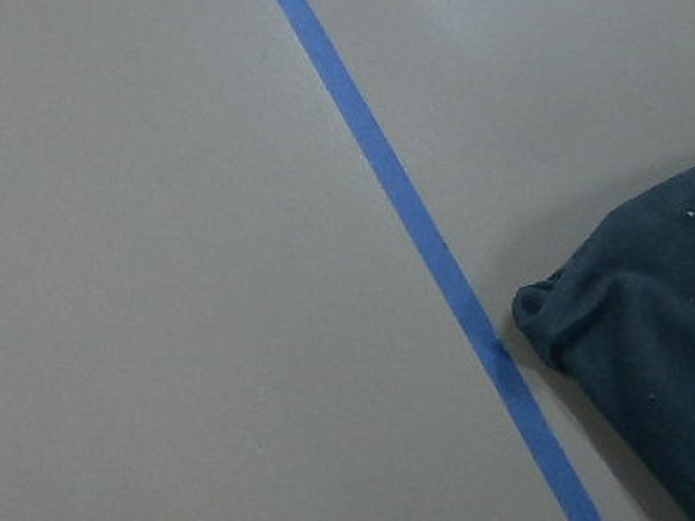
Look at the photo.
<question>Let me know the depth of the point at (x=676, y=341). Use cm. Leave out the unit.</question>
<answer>25.7</answer>
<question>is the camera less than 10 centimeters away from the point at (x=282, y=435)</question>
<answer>no</answer>
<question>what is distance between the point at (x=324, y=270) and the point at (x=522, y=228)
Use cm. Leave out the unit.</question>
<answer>7.2</answer>
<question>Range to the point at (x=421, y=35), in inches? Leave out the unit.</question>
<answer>11.9</answer>
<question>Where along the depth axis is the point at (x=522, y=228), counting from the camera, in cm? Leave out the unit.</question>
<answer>28.1</answer>
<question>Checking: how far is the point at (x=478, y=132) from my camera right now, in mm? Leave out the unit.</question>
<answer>291</answer>
